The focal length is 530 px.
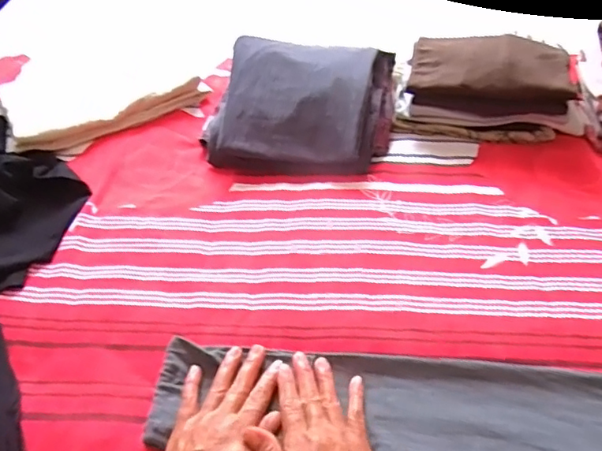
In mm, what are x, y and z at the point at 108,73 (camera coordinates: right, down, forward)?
(-442, -349, 1234)

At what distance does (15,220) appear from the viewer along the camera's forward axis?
0.75 m

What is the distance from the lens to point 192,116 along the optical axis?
925mm

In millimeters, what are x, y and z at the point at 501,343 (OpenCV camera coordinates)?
(204, 120, 540)

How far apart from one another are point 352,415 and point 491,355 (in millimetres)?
154

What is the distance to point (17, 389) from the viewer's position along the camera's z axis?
0.56 m

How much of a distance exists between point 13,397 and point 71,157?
1.378ft

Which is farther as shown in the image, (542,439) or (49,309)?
(49,309)

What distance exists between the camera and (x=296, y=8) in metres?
1.57

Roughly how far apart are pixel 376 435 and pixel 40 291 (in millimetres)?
432

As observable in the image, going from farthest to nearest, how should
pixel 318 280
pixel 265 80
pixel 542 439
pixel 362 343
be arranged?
pixel 265 80, pixel 318 280, pixel 362 343, pixel 542 439

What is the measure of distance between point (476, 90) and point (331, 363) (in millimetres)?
463

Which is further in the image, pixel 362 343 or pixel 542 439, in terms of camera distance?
pixel 362 343

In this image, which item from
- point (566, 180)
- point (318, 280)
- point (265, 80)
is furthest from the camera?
point (265, 80)

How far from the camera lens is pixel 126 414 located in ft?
1.77

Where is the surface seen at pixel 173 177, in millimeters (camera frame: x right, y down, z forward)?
(-191, -71, 803)

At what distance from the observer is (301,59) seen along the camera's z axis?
811mm

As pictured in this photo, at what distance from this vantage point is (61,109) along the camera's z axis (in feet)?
3.30

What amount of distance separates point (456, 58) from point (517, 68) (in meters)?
0.09

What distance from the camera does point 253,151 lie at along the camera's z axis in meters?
0.78

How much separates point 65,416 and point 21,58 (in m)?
0.89

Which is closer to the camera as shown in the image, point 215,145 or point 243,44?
point 215,145

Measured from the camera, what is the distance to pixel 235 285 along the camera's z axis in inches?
25.30
